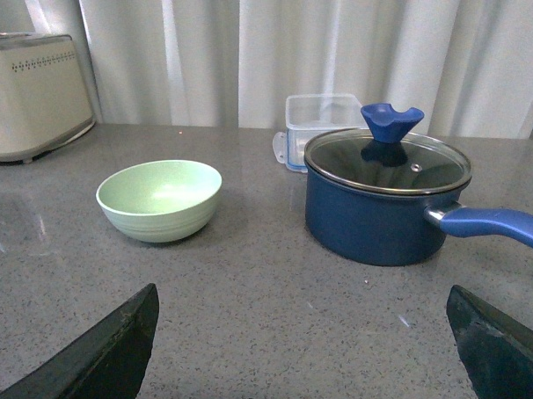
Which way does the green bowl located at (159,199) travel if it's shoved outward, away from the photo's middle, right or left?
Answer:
left
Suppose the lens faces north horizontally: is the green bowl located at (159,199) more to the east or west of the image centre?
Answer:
west
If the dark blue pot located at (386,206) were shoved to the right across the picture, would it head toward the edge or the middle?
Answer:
the edge
